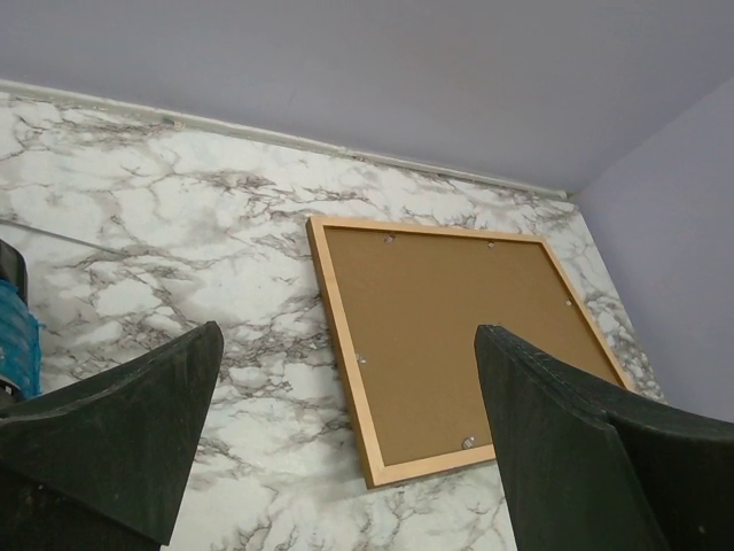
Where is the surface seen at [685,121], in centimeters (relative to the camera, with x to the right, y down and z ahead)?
(56.5, -28.6, 79.5)

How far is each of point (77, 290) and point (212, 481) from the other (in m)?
0.227

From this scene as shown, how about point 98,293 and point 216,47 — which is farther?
point 216,47

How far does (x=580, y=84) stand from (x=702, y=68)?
0.204m

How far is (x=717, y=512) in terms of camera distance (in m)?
0.054

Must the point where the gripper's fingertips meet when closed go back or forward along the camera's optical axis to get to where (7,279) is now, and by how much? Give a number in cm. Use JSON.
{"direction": "forward", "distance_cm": 14.7}

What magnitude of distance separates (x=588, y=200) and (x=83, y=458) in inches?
41.22

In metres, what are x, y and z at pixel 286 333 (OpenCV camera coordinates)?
(-0.096, 0.060, 0.515)

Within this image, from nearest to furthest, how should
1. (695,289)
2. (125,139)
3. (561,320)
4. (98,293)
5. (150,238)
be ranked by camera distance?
1. (98,293)
2. (150,238)
3. (125,139)
4. (561,320)
5. (695,289)

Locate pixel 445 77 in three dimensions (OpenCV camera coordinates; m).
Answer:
(0.106, -0.286, 0.630)

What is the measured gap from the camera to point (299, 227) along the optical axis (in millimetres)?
595

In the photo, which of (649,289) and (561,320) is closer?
(561,320)

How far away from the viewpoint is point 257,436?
44.8 cm

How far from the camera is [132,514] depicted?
0.091 m

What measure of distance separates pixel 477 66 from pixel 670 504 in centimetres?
66.1

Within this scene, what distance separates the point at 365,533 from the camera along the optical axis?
1.480 feet

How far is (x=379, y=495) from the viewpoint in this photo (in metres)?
0.476

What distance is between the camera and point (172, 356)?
112mm

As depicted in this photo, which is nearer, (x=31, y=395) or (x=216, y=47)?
(x=31, y=395)

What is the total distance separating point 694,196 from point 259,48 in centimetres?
75.4

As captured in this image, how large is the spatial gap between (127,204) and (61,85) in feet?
0.594

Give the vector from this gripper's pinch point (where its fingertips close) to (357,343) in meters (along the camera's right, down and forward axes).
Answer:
(-0.009, 0.055, 0.376)

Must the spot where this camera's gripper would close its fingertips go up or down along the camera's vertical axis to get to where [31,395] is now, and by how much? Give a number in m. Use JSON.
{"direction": "down", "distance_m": 0.060}

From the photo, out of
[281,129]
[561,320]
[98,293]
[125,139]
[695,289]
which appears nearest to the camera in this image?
[98,293]

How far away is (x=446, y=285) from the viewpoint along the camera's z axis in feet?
2.100

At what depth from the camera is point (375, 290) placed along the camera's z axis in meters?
0.580

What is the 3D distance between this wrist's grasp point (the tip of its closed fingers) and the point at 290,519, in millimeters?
355
